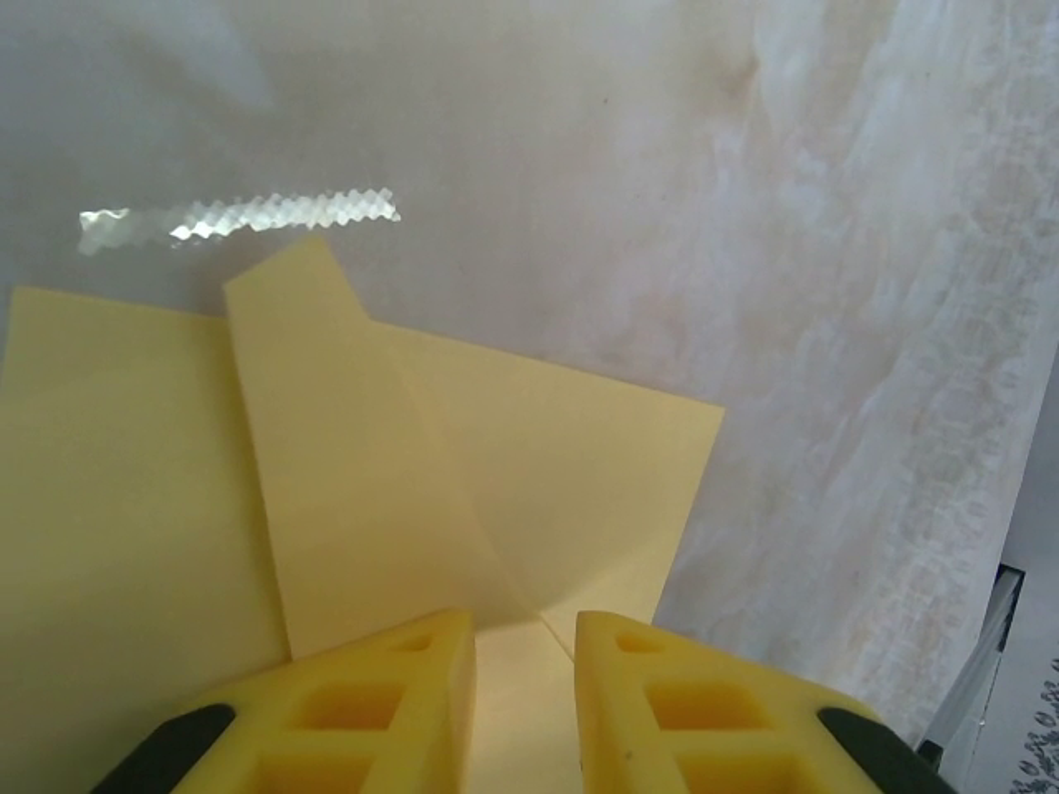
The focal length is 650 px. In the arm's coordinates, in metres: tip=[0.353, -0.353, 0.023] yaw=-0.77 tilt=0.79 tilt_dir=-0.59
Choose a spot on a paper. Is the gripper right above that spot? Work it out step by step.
Paper: pixel (563, 480)
Where the gripper would land: (495, 620)
Offset right in the picture ~ 0.013 m
Offset up in the picture ~ 0.020 m
Picture right, in the arm's axes = (cos(yaw), sin(yaw)) = (cos(-0.77), sin(-0.77)) = (0.718, -0.696)
Picture up, in the arm's axes = (-sin(yaw), cos(yaw)) = (0.696, 0.718)
Move = offset right * picture right + offset up * picture up = 0.013 * (0.718, -0.696) + 0.020 * (0.696, 0.718) = (0.023, 0.005) m
New position = tip + move = (0.353, -0.353) + (0.023, 0.005) = (0.376, -0.348) m
Length of the move = sqrt(0.023**2 + 0.005**2) = 0.024 m
Lined up (within 0.02 m)? 0.024 >= 0.02, so no
